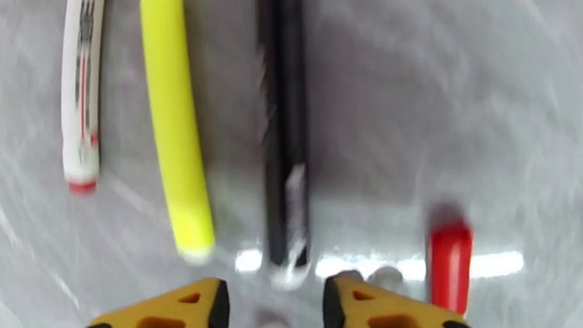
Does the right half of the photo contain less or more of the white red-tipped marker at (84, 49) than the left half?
less

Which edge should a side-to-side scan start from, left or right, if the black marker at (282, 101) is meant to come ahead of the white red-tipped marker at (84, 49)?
right

